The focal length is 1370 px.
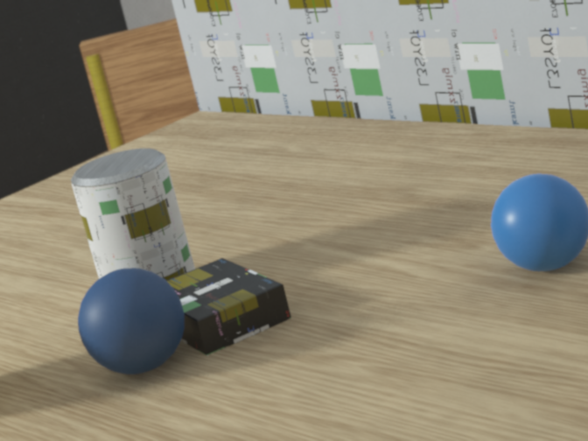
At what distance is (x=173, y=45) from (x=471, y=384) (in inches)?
83.69

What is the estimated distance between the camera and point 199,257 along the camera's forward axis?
112.8cm

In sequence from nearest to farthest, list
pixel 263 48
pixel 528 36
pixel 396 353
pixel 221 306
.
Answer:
1. pixel 396 353
2. pixel 221 306
3. pixel 528 36
4. pixel 263 48

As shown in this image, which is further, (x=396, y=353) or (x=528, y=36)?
(x=528, y=36)

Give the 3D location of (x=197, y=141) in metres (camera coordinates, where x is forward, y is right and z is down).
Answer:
(1.483, -0.105, -0.086)

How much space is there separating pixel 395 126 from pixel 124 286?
0.528 metres

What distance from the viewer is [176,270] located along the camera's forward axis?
1037 millimetres

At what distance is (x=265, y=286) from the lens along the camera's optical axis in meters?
0.956

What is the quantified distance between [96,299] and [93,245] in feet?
0.455

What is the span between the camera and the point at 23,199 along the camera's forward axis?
1.421 metres

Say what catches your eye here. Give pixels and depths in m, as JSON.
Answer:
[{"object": "can", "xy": [132, 213], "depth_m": 1.011}, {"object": "ball", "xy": [130, 320], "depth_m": 0.892}, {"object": "box", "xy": [227, 304], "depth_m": 0.940}]

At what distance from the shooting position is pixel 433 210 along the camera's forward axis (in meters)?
1.109

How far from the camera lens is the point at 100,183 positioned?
3.296 feet

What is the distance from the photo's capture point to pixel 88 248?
1.215 metres

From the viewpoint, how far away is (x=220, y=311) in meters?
0.934

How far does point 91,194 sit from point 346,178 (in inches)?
11.92

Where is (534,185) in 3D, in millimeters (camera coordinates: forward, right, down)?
(918, 161, -24)
